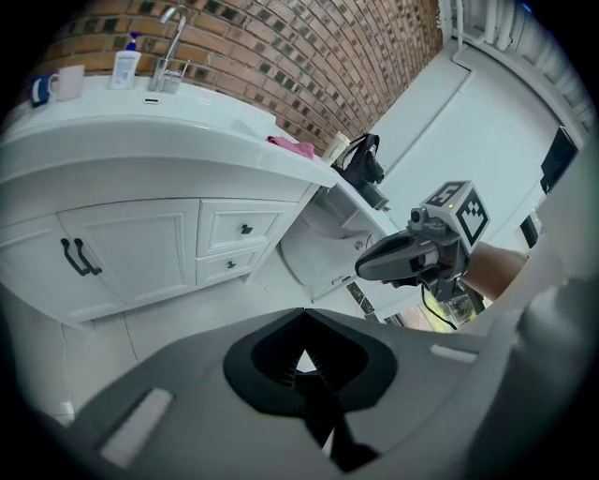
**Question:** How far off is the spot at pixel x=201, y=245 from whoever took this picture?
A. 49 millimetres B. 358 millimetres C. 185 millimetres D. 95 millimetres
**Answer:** B

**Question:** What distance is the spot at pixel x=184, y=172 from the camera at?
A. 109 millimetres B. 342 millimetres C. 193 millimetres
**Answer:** C

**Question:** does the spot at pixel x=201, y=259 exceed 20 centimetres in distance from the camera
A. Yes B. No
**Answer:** A

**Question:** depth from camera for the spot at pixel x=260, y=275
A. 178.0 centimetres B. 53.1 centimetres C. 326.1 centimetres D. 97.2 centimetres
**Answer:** D

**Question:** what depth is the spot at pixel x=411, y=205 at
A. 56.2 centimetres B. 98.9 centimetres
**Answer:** B

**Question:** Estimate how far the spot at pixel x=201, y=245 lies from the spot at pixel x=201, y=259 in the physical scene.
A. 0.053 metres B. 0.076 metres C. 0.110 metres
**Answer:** B

